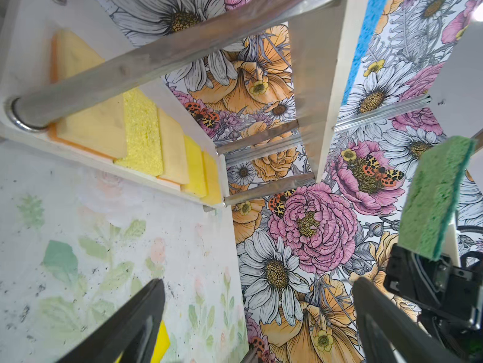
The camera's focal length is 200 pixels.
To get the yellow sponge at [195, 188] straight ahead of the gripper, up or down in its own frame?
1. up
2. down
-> 2
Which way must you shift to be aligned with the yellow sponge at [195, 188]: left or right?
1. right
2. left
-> 2
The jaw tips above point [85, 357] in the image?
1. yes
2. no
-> 1
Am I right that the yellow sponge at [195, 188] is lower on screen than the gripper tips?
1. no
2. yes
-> 1
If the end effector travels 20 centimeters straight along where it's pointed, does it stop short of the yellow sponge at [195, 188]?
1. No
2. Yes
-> 2
